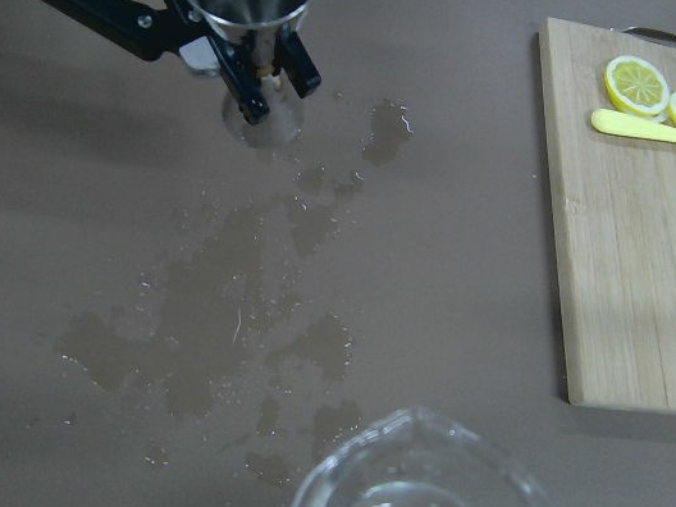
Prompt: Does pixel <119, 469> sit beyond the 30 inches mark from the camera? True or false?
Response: False.

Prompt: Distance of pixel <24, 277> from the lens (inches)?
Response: ~14.4 inches.

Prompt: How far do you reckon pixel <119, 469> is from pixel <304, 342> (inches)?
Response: ~5.0 inches.

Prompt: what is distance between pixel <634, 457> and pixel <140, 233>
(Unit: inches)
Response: ~14.2 inches.

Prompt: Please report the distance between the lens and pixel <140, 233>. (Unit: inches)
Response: ~15.4 inches.

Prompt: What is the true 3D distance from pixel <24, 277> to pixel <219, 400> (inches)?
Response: ~5.5 inches.

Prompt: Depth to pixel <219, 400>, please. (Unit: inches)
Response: ~14.2 inches.

